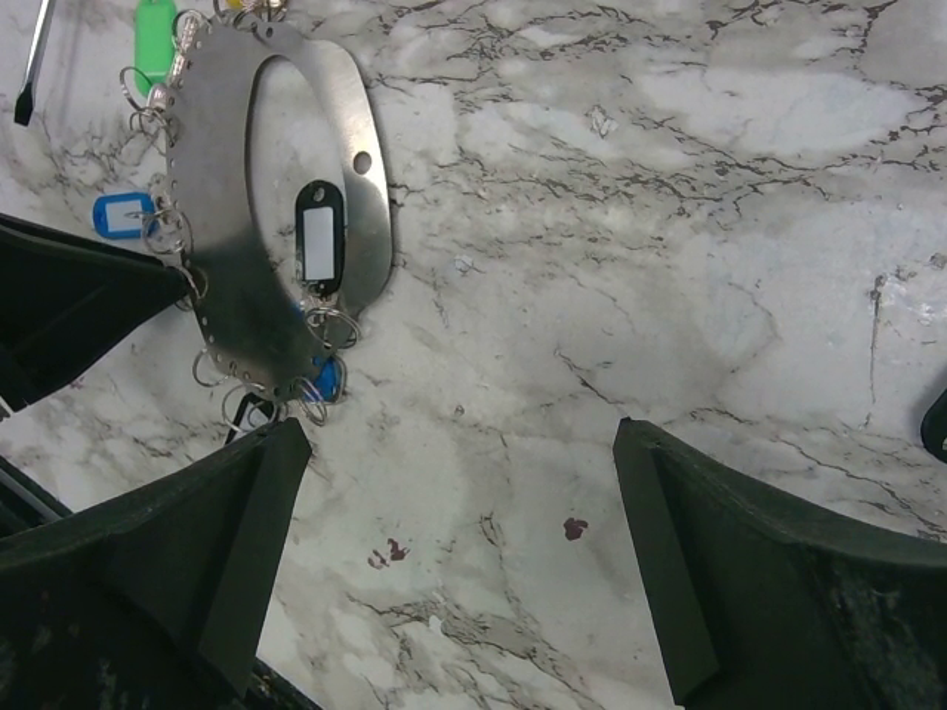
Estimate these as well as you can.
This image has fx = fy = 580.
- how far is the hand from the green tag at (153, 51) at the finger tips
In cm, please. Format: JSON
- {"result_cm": 26.1}
